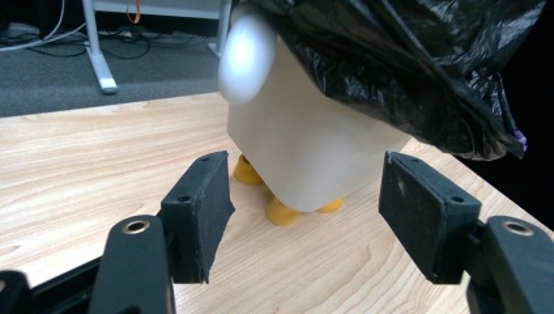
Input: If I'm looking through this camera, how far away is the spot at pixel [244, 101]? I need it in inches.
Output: Roughly 5.6 in from the viewpoint.
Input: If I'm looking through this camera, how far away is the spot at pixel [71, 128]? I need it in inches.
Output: Roughly 13.2 in from the viewpoint.
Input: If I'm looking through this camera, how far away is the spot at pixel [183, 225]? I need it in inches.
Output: Roughly 2.4 in from the viewpoint.
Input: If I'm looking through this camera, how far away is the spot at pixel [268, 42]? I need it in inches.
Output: Roughly 5.3 in from the viewpoint.
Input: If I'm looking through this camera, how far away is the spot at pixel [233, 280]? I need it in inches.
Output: Roughly 10.4 in from the viewpoint.
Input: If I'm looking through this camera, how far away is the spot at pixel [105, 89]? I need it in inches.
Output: Roughly 52.5 in from the viewpoint.
